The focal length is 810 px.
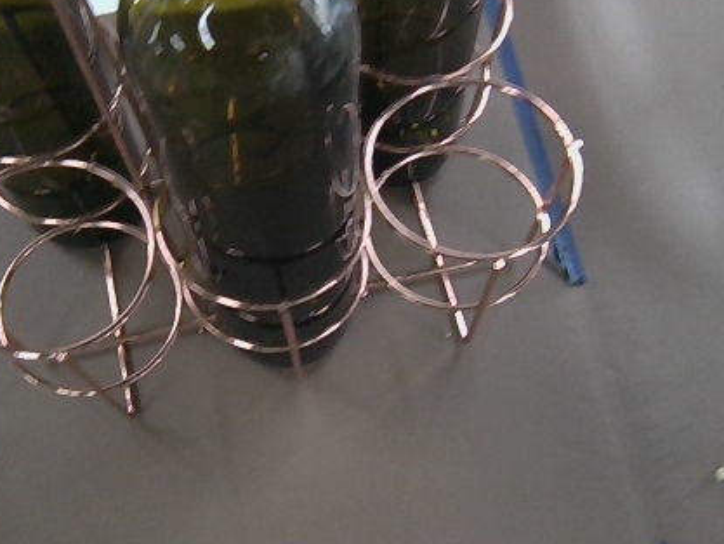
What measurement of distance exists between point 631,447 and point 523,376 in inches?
2.44

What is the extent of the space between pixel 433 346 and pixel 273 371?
3.32 inches

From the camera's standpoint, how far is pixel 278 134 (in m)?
0.256

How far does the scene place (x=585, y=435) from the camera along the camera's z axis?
40.9 cm

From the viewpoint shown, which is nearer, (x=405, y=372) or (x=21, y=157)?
(x=21, y=157)

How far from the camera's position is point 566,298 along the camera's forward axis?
1.434 ft

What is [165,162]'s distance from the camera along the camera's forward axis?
0.274m

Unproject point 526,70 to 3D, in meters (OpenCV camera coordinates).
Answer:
(0.097, -0.119, 0.492)

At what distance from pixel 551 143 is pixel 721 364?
0.494 ft

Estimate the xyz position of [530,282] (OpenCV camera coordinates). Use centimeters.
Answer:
(9.0, 0.6, 44.1)

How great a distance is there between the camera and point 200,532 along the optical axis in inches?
15.05

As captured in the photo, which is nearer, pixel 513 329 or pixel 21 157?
pixel 21 157

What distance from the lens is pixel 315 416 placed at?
0.407 m

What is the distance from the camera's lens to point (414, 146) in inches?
16.87

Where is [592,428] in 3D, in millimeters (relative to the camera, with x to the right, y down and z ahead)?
(115, 79, 410)

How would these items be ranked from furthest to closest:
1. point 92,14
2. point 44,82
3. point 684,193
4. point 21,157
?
point 684,193 → point 21,157 → point 44,82 → point 92,14

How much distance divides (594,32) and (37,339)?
37.0cm

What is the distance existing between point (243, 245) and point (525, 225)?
19.9cm

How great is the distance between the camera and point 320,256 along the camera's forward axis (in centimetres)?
32.5

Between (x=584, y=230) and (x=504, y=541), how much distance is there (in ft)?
0.570

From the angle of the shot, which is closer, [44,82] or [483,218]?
[44,82]

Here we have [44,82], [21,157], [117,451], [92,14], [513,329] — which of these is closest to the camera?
[92,14]

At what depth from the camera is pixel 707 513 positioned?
39.6 cm
